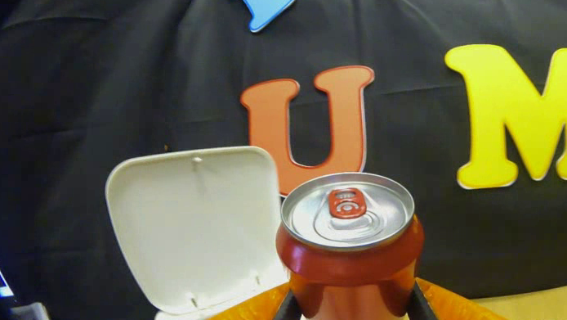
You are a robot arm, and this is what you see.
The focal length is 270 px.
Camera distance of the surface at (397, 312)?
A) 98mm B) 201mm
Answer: A
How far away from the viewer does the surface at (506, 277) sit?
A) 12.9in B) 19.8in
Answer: A
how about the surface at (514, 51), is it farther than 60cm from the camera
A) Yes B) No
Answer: B
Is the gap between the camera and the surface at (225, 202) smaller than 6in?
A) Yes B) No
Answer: B
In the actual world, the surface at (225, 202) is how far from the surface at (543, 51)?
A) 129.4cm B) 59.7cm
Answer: B
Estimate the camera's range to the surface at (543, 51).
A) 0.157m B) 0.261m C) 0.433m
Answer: B
